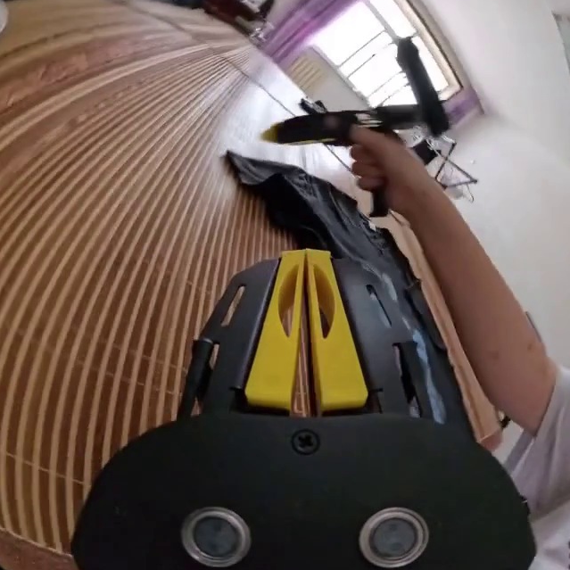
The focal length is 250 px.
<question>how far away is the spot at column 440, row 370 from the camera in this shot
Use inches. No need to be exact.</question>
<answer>About 15 in</answer>
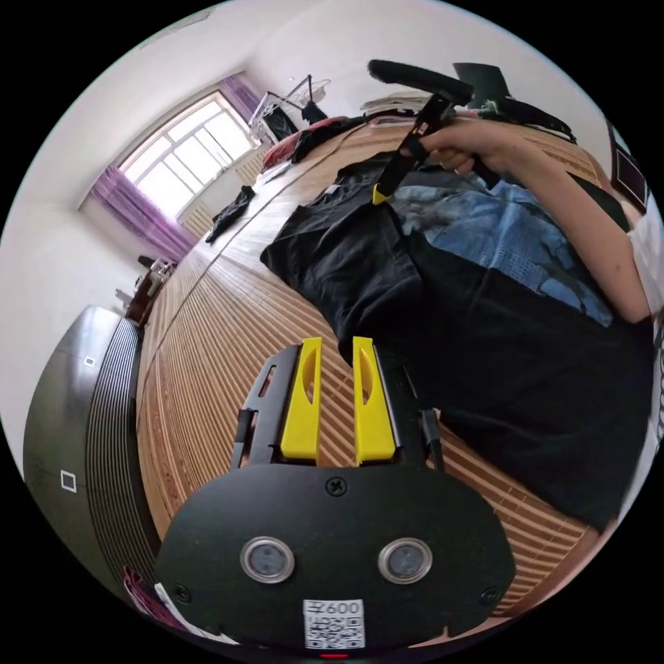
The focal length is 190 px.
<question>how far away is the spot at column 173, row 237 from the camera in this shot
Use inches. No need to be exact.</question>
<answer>About 120 in</answer>
